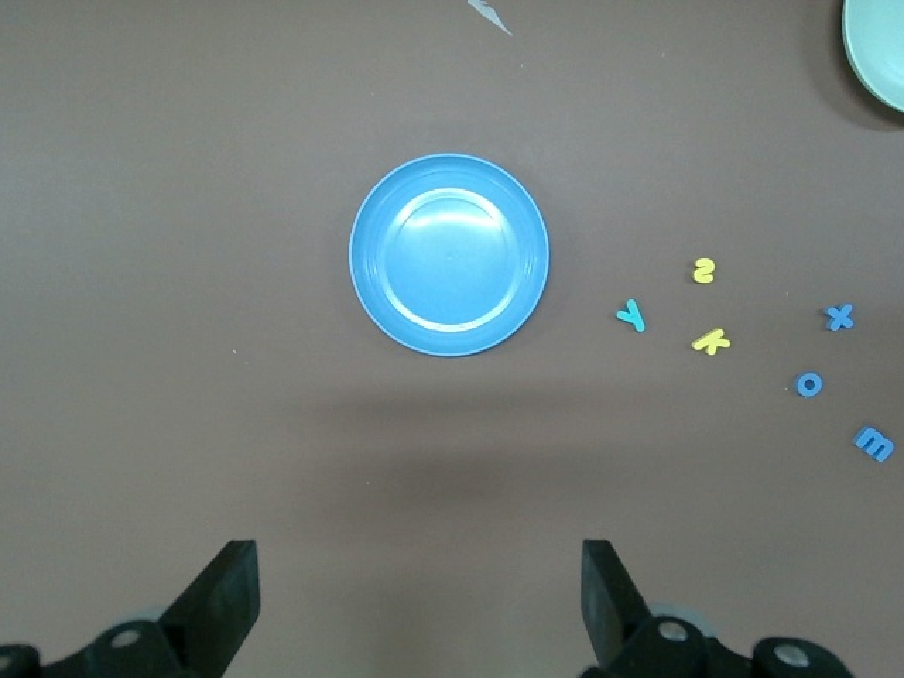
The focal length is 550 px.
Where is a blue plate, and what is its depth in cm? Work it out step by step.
Pixel: (449, 243)
Endpoints: (449, 154), (449, 355)
Span in the image = 355 − 154 = 201 px
Physical span ≈ 19.7 cm
Distance from the camera = focal length × physical span ÷ span in the image = 550 × 19.7 ÷ 201 = 53.9 cm
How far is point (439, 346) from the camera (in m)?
0.56
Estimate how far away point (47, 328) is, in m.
0.59
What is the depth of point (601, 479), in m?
0.59
